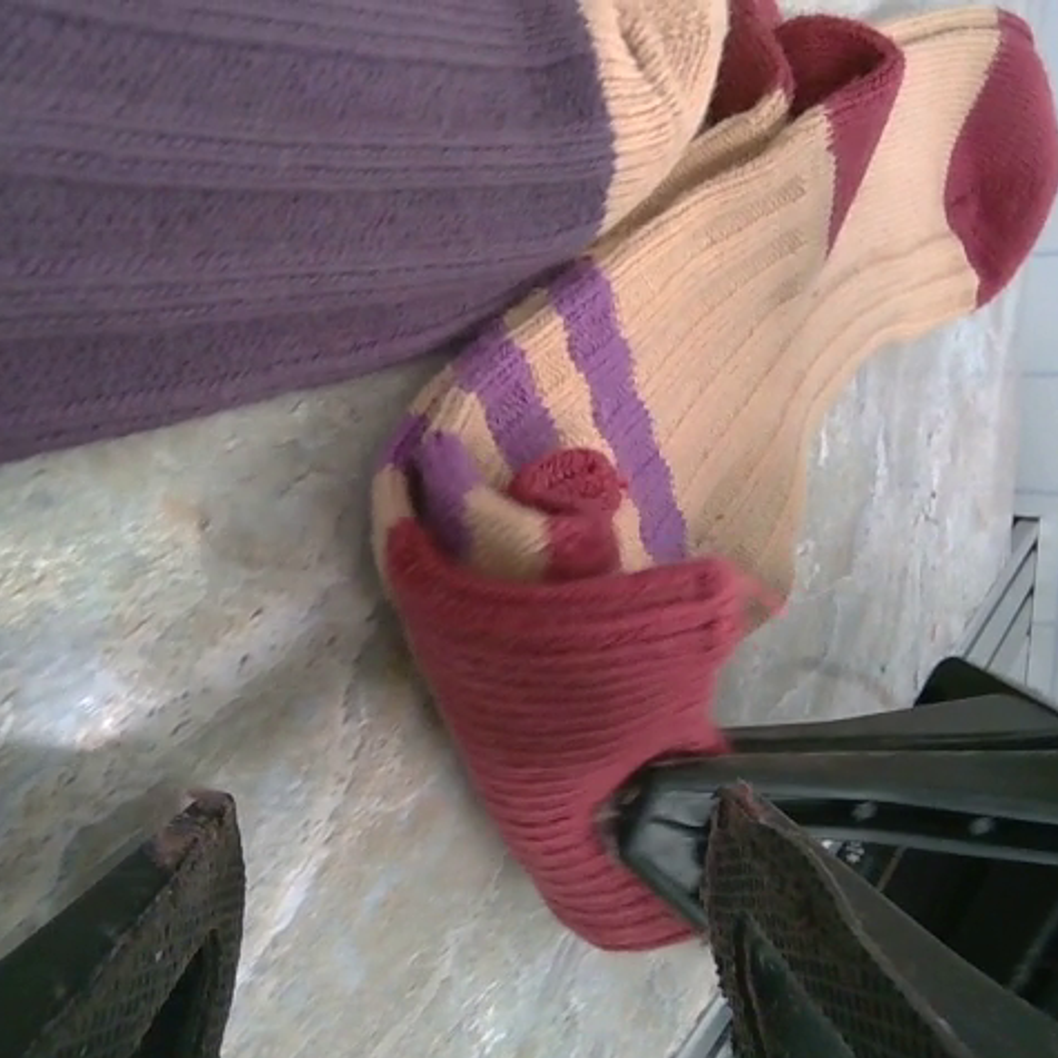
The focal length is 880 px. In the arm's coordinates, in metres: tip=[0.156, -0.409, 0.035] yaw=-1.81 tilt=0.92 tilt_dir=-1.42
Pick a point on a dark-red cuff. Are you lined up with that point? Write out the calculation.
Dark-red cuff: at (566, 713)
Going straight down, the gripper lands at: (322, 775)
Error right in the image: about 0.017 m
Error up in the image: about 0.009 m
Image right, in the arm's axes = (cos(yaw), sin(yaw)) = (cos(-1.81), sin(-1.81)) = (-0.237, -0.972)
Image up, in the arm's axes = (-sin(yaw), cos(yaw)) = (0.972, -0.237)
Move = error right * image right + error up * image up = 0.017 * (-0.237, -0.972) + 0.009 * (0.972, -0.237) = (0.005, -0.019) m
New position = tip + move = (0.156, -0.409) + (0.005, -0.019) = (0.161, -0.428) m
Distance to move = sqrt(0.005^2 + (-0.019)^2) = 0.01965 m
Lined up (within 0.02 m)? 0.01965 < 0.02, so yes
